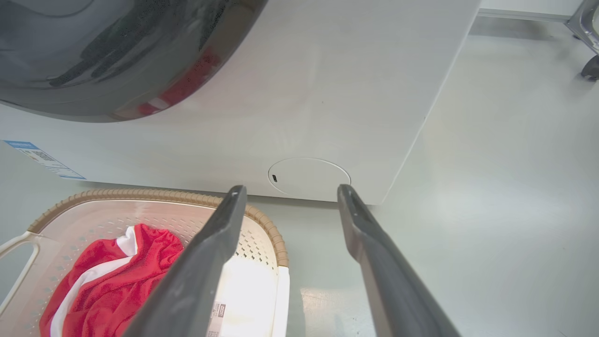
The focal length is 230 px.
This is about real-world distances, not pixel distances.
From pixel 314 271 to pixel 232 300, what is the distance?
11.8cm

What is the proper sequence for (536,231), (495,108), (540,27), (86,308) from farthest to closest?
(540,27) → (495,108) → (536,231) → (86,308)

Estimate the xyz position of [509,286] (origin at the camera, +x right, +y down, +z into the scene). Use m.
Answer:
(0.279, 0.133, 0.293)

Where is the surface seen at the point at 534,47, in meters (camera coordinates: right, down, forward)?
(0.629, -0.372, 0.580)

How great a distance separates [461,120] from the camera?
0.46 metres

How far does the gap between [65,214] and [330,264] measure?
0.34 meters

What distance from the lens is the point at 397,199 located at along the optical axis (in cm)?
38.1

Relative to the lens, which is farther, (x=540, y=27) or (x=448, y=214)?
(x=540, y=27)

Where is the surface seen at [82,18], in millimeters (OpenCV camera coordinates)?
(-150, -116, 149)

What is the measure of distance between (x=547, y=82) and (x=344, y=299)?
673mm

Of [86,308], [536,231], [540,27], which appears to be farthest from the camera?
[540,27]

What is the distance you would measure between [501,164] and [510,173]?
23 mm

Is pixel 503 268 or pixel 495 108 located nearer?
pixel 503 268

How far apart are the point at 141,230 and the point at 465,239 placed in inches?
17.83

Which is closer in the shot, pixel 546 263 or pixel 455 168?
pixel 546 263

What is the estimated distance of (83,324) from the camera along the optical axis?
0.23m

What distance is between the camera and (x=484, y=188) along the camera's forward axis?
375 millimetres

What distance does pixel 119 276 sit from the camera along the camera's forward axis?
269mm

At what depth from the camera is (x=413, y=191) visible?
38.5 centimetres

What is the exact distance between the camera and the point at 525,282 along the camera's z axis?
293 mm

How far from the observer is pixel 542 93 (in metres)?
0.48

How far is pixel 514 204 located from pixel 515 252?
0.270ft

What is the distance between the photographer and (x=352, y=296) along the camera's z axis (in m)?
0.31
